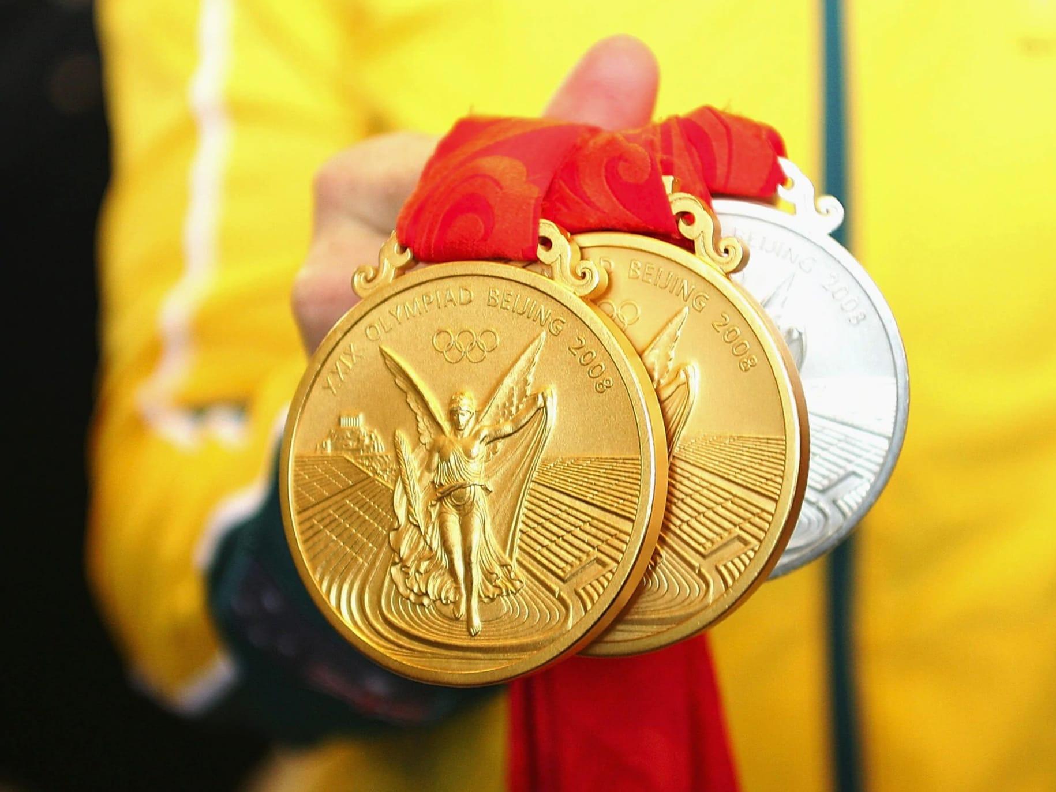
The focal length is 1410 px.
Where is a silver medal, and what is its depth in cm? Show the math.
Location: (827, 356)
Edge pixels: (785, 159), (858, 522)
Span in pixels = sqrt((858 - 785)^2 + (522 - 159)^2) = 370 px
Actual span: about 6.6 cm
Depth = focal length * actual span / span in pixels = 1410 * 6.6 / 370 = 25.2 cm
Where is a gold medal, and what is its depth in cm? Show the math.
Location: (706, 424)
Edge pixels: (689, 196), (718, 618)
Span in pixels = sqrt((718 - 689)^2 + (618 - 196)^2) = 423 px
Actual span: about 7.2 cm
Depth = focal length * actual span / span in pixels = 1410 * 7.2 / 423 = 24.0 cm
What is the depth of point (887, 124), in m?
0.296
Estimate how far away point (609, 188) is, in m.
0.244
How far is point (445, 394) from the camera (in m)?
0.246
